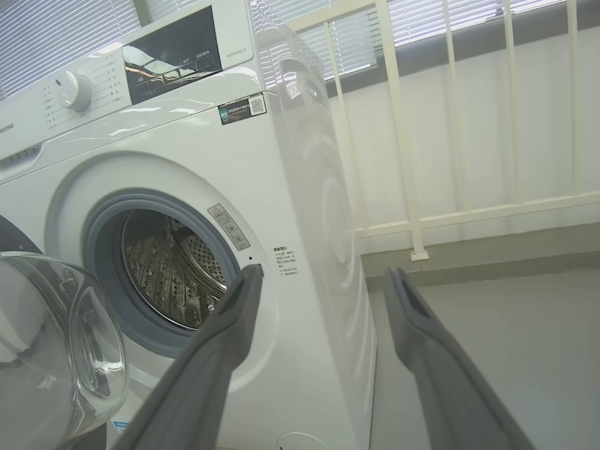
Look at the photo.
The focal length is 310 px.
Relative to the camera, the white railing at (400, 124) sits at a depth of 119 cm.
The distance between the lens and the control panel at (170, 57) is 43 cm.
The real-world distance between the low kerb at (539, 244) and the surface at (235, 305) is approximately 142 cm.
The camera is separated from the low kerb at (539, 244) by 115 cm.
